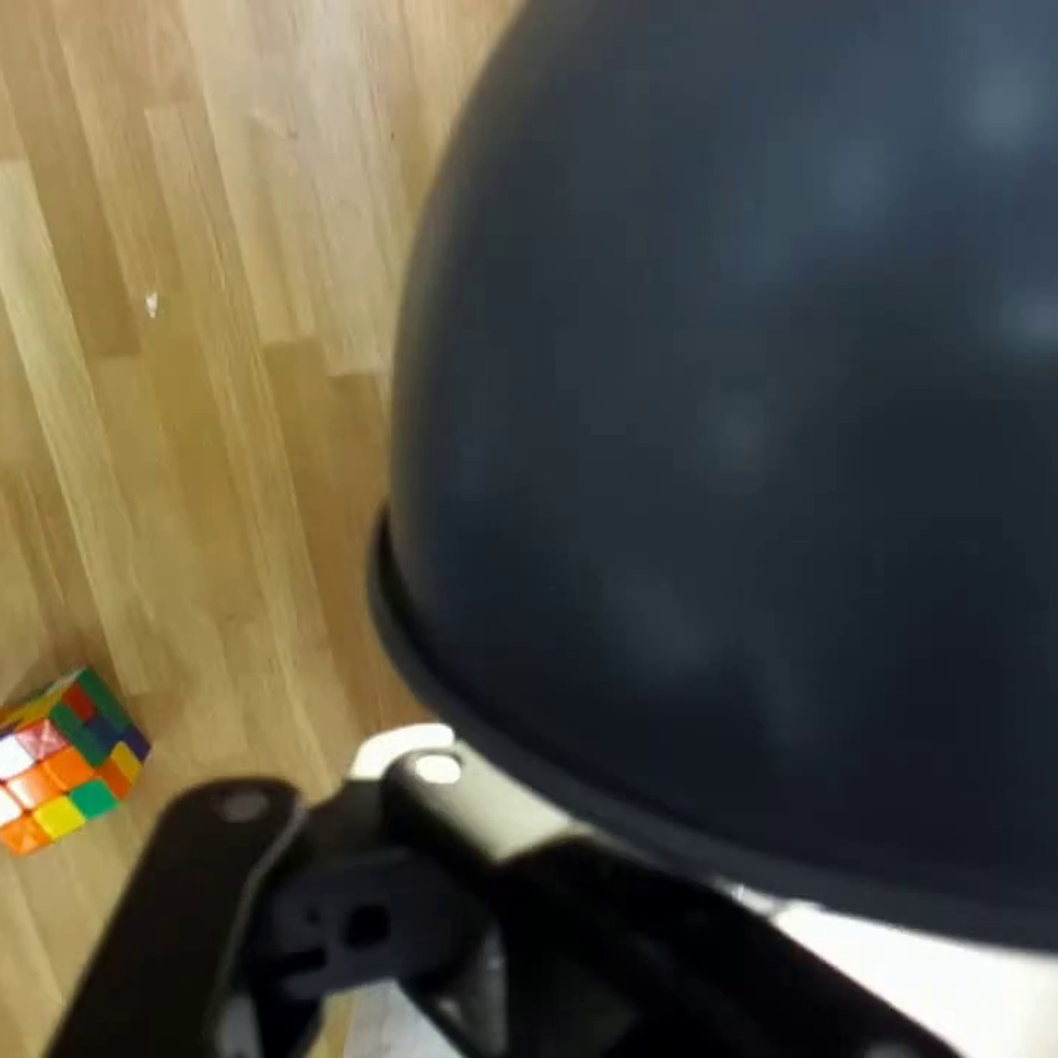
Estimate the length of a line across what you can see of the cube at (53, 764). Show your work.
Physical size ≈ 7.0 cm
Opposite edges: (6, 706), (95, 817)
Size in the image = √((95 - 6)² + (817 - 706)²) = 142 px
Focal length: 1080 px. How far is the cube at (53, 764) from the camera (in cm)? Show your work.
Distance from the camera = focal length × physical size / size in the image = 1080 × 7.0 / 142 = 53.2 cm
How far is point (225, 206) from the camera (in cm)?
47.7
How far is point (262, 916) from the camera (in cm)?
9.5
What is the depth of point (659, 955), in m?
0.082
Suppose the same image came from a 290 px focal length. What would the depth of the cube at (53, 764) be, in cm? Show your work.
Distance from the camera = focal length × physical size / size in the image = 290 × 7.0 / 142 = 14.3 cm
